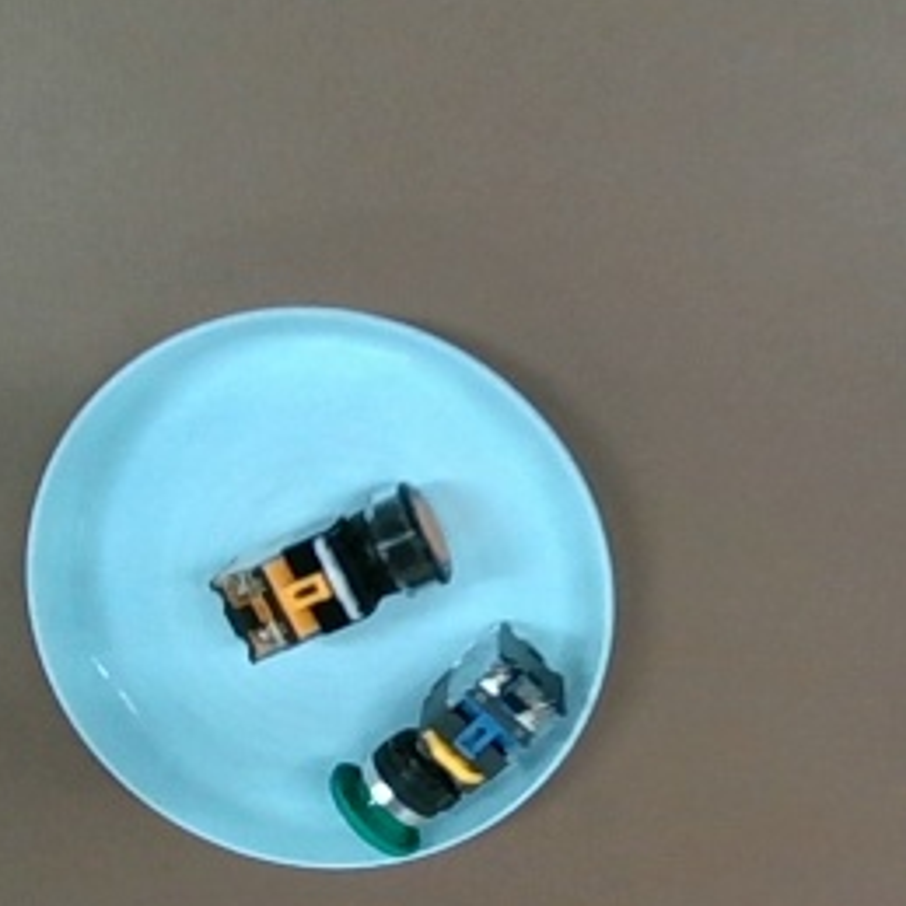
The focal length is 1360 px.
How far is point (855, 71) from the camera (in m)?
0.403
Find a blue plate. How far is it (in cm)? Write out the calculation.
Location: (260, 425)
Edge pixels: (112, 380), (528, 795)
Apparent size = sqrt((528 - 112)^2 + (795 - 380)^2) = 588 px
Real size: about 18.4 cm
Distance = focal length * real size / apparent size = 1360 * 18.4 / 588 = 42.6 cm
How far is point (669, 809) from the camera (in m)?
0.476
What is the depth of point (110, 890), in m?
0.479
